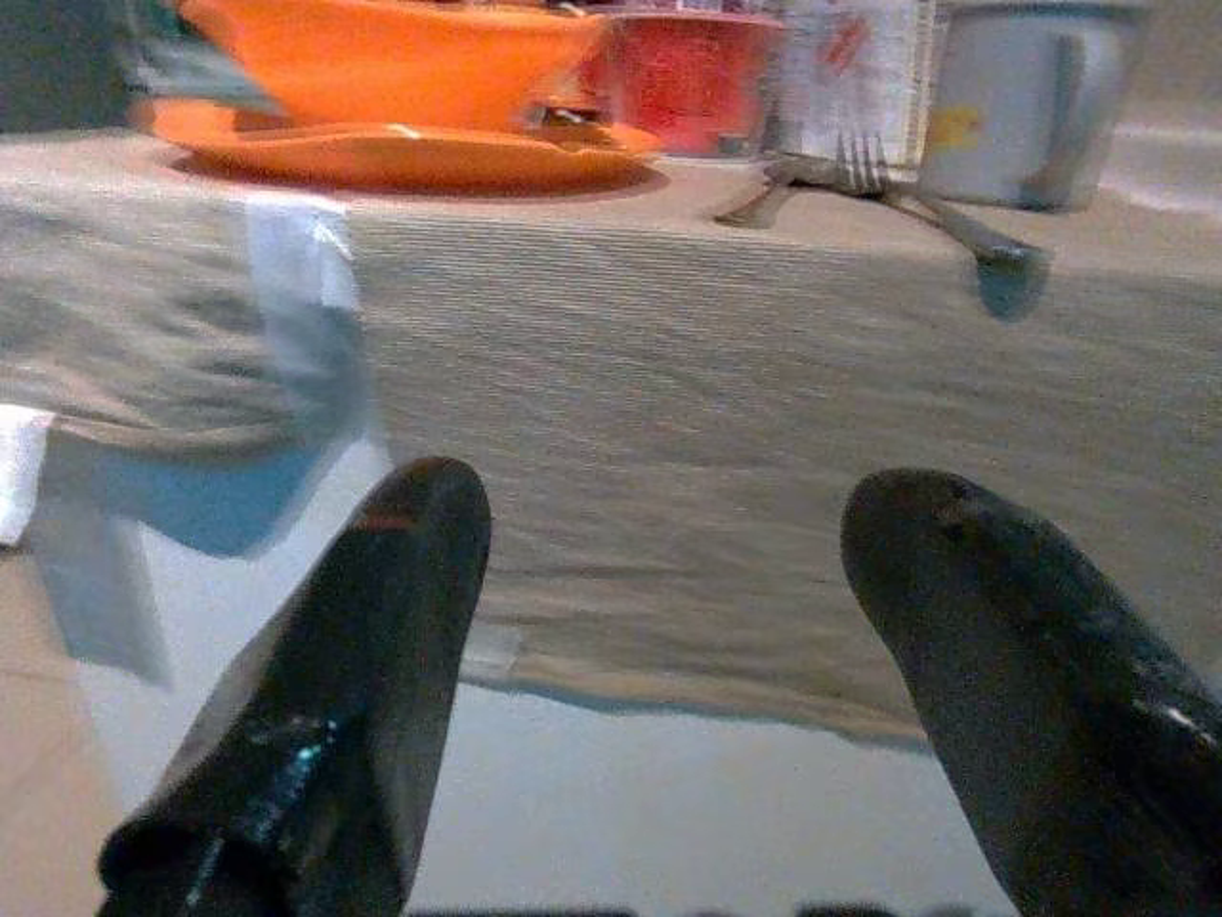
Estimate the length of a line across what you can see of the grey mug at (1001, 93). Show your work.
Real span ~ 7.6 cm
Opposite edges: (936, 82), (1117, 113)
Span in the image = sqrt((1117 - 936)**2 + (113 - 82)**2) = 184 px
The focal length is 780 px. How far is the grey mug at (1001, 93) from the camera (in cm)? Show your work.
Depth = focal length * real span / span in the image = 780 * 7.6 / 184 = 32.2 cm
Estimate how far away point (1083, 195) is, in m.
0.337
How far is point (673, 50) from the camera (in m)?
0.489
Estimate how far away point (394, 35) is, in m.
0.304
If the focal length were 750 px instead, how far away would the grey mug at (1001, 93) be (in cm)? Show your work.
Depth = focal length * real span / span in the image = 750 * 7.6 / 184 = 31.0 cm
